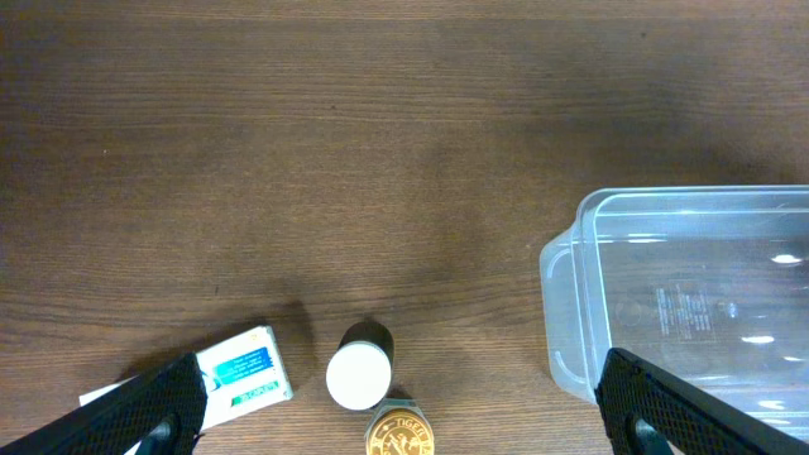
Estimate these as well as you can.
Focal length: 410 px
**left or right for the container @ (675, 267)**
Going by the photo, right.

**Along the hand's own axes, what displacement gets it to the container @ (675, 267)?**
You'd move 21.5 centimeters right, 9.8 centimeters down and 20.7 centimeters forward.

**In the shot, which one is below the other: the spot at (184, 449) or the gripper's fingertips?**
The spot at (184, 449) appears below the gripper's fingertips in the shot.

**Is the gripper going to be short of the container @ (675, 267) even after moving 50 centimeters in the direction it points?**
no

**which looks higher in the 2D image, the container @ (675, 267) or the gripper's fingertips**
In the 2D image, the container @ (675, 267) appears higher than the gripper's fingertips.

